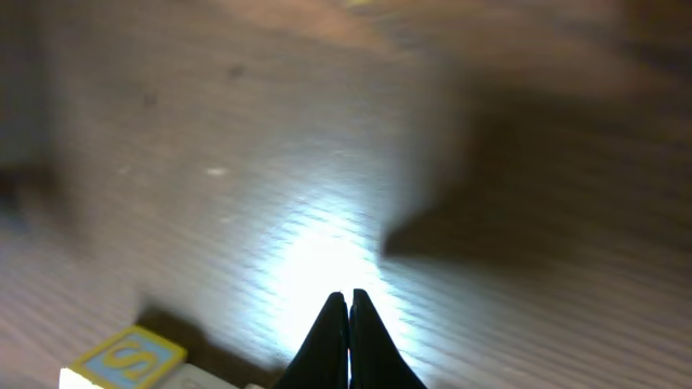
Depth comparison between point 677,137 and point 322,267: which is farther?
Point 322,267
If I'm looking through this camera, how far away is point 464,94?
9.7 centimetres
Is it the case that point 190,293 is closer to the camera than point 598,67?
No
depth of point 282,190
11.8 centimetres
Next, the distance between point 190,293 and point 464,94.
12.2 centimetres
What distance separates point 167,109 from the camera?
12.6 centimetres
